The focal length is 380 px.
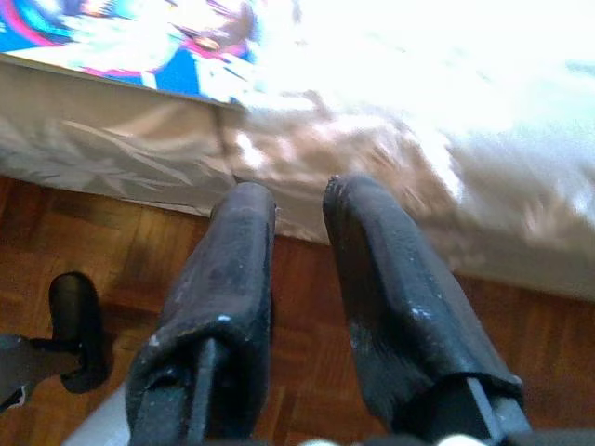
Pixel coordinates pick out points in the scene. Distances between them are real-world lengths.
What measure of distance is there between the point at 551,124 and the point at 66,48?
1.177ft

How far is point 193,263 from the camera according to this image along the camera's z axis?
0.208 ft

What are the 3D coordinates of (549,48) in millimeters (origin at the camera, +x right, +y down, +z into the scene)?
(194, -129, 276)

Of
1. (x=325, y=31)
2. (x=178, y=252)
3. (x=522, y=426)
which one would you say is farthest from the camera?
(x=178, y=252)

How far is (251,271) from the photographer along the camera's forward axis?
0.198 feet

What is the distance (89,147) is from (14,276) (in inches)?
21.42

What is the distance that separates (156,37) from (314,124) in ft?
0.420

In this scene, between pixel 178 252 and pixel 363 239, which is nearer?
pixel 363 239

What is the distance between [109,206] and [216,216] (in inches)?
27.80

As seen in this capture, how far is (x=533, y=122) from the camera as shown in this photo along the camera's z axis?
0.275 metres

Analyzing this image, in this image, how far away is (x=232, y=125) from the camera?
28.3 centimetres

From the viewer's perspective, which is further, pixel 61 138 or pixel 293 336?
pixel 293 336

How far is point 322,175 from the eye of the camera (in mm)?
303

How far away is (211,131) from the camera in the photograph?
28.5cm

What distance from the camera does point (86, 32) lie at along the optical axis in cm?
26.1

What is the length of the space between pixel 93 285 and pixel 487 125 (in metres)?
0.689

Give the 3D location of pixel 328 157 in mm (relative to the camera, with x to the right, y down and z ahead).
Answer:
(28, -49, 294)

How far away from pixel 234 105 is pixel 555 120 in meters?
0.241

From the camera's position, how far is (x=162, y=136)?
0.944 feet

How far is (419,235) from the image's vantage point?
6.9 centimetres

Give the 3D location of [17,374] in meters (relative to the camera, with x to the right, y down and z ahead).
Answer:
(-0.369, 0.208, 0.497)

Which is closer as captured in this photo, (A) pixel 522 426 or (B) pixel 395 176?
(A) pixel 522 426

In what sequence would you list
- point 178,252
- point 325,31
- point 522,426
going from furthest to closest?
point 178,252 > point 325,31 > point 522,426
